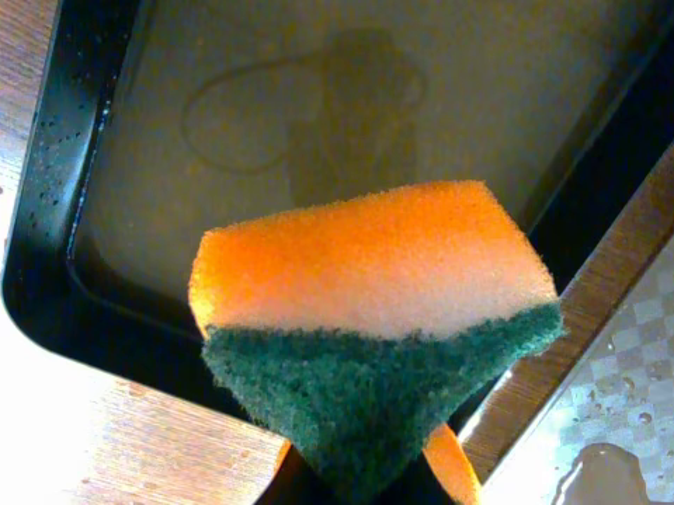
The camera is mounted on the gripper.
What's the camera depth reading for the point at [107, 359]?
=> 18.6 centimetres
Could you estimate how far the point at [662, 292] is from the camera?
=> 20.7 centimetres
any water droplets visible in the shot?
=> yes, a few droplets
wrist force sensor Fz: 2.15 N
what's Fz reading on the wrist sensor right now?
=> Fz is reading 2.15 N.
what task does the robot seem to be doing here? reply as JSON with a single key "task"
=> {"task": "wiping or scrubbing a dark tray"}
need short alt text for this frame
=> Gripper holding a two-tone scrubber over a dark pan
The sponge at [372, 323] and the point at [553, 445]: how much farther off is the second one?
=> 18.4 centimetres
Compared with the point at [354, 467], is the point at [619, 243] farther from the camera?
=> yes
